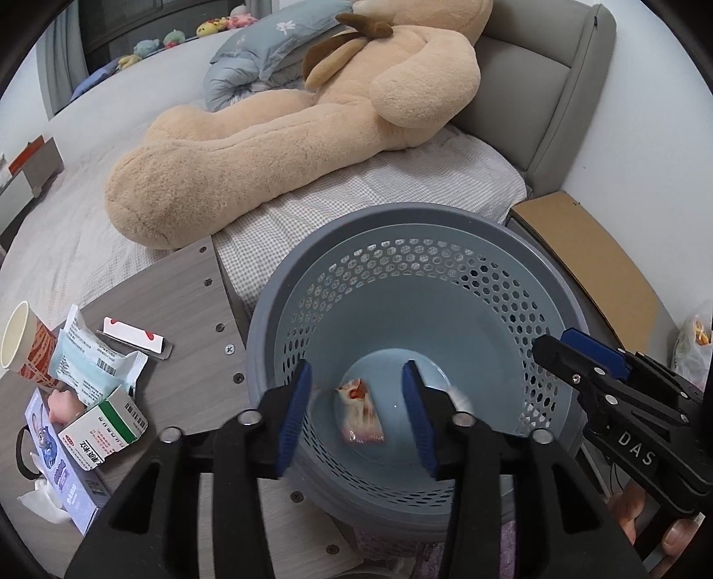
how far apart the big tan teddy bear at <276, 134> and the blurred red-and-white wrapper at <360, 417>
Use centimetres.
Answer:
44.7 cm
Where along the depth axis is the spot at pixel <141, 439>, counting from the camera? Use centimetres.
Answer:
13.7 cm
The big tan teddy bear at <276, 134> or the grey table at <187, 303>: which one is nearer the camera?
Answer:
the grey table
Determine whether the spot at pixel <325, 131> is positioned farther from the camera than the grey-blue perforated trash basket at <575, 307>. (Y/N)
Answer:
Y
